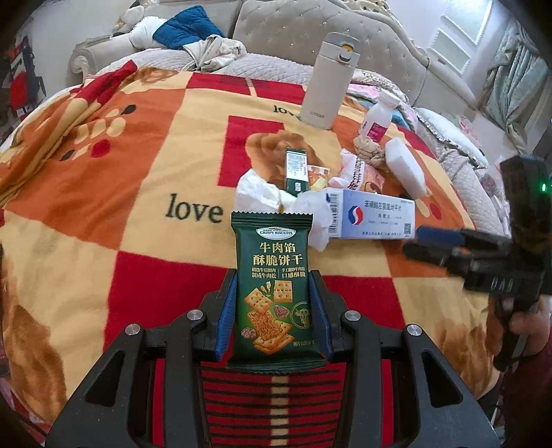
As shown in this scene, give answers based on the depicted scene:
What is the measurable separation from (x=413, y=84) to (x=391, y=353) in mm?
1866

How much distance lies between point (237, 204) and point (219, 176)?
6.6 centimetres

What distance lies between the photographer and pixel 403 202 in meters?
0.20

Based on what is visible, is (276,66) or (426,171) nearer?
(426,171)

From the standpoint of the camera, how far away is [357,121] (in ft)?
1.30

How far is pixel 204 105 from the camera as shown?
0.968 feet

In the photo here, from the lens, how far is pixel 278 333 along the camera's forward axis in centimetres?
9.8

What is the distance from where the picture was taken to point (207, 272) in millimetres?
157

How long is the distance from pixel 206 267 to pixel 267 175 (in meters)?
0.12

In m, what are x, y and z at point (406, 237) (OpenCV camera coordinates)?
(0.148, 0.014, 0.203)

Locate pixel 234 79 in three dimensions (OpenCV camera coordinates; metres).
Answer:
(-0.090, -0.338, 0.401)

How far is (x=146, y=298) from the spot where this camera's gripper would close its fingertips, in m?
0.10

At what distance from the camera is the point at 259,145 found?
0.839 ft

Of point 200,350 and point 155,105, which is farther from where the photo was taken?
point 155,105

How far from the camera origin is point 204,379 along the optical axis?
11.0 cm

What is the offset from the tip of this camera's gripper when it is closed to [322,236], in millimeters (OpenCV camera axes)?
(38, -26, 30)

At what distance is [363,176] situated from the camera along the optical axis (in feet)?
0.73

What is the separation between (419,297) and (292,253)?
17.7 cm

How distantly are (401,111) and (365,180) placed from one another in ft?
2.98

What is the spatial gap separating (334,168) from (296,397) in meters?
0.26

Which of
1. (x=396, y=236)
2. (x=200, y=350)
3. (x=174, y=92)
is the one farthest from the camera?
(x=174, y=92)

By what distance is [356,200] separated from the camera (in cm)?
18.8

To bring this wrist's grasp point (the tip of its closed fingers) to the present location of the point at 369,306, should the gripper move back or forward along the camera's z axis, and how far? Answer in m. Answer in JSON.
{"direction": "forward", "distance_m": 0.038}

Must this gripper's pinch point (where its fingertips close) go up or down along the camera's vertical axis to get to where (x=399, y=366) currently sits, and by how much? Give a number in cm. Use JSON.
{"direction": "down", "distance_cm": 1.9}

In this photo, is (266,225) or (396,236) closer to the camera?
(266,225)

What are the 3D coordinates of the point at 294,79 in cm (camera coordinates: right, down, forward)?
(10.2, -68.6, 82.7)

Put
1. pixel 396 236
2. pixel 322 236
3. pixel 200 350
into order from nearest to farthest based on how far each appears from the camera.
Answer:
pixel 200 350, pixel 322 236, pixel 396 236
